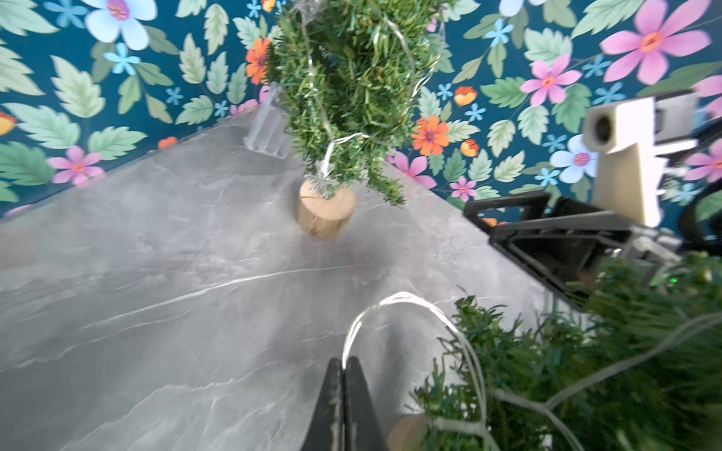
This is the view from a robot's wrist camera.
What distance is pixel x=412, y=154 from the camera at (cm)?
Around 64.1 cm.

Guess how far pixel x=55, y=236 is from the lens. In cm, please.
Around 31.7 cm.

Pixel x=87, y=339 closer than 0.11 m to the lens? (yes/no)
No.

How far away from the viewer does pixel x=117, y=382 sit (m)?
Around 0.257 m.

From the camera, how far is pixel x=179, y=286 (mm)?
Around 324 mm.

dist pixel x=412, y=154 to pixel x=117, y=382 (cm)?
Around 63.9 cm.

